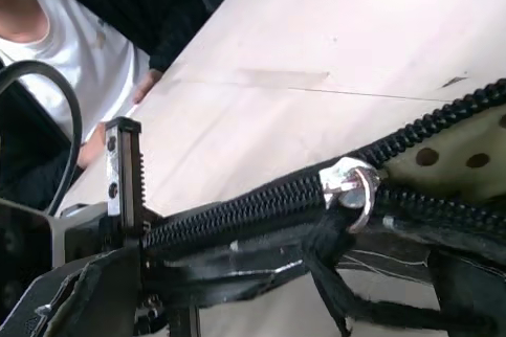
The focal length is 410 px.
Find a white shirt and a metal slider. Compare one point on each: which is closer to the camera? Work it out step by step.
White shirt: at (102, 64), depth ≈ 84.5 cm
Metal slider: at (350, 180), depth ≈ 7.7 cm
Compare the depths: 7.7 < 84.5
Answer: metal slider
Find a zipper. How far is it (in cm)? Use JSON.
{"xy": [292, 198], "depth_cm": 8.6}
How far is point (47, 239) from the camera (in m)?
0.143
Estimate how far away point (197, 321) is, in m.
0.168
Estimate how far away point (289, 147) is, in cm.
30.9
